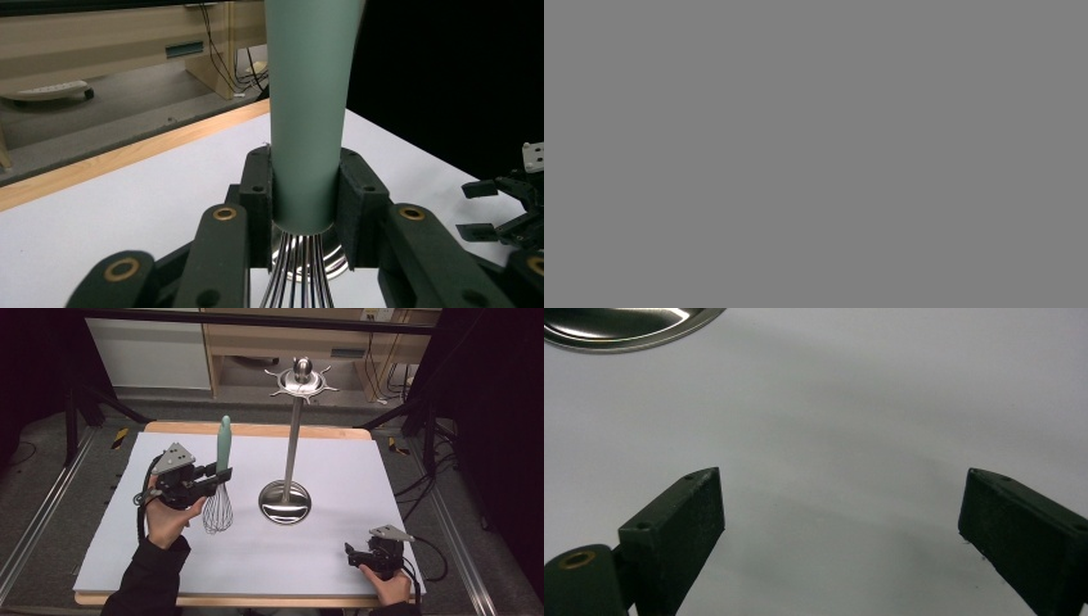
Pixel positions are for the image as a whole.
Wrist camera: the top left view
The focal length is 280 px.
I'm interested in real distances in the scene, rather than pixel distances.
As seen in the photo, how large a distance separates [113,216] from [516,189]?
529mm

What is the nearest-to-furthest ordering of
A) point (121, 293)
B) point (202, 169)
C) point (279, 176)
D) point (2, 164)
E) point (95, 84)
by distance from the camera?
point (121, 293) < point (279, 176) < point (202, 169) < point (2, 164) < point (95, 84)

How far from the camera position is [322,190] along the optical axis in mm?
90

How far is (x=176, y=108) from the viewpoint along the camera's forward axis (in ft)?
5.62

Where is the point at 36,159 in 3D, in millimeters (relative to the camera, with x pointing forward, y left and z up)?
(1288, 1099, -26)

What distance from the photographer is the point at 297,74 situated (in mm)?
73

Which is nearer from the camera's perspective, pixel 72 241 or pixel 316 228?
pixel 316 228

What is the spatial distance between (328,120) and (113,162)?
1.583ft

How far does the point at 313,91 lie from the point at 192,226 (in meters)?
0.33

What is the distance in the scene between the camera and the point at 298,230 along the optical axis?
0.09 metres

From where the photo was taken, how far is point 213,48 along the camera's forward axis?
157.1 centimetres

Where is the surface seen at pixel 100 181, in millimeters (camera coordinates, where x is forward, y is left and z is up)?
(411, 254, -41)

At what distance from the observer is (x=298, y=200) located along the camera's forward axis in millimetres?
90

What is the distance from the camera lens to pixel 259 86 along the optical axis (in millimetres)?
1964

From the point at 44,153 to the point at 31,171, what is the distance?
0.12m

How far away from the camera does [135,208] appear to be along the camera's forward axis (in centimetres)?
38.0

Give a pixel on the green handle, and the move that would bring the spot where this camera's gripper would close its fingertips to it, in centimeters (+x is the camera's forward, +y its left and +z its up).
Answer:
(307, 127), offset (-3.6, 0.0, 1.5)
